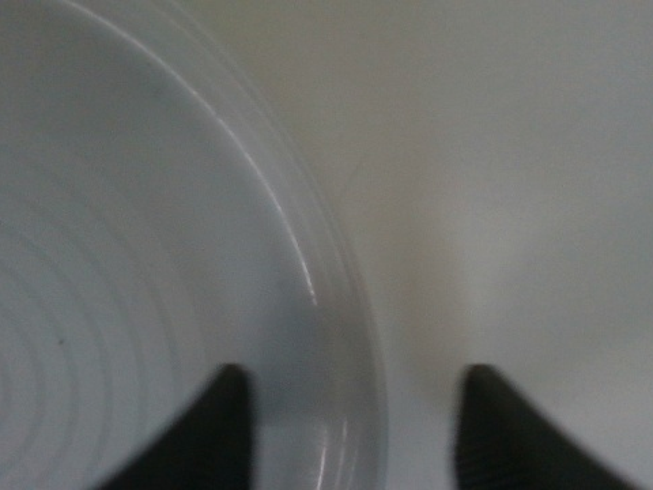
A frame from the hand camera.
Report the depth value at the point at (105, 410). 0.147m.
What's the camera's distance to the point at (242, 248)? 0.136m.
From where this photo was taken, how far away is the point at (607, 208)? 0.130m.
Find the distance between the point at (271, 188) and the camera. 0.131m.
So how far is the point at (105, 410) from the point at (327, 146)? 0.082m.
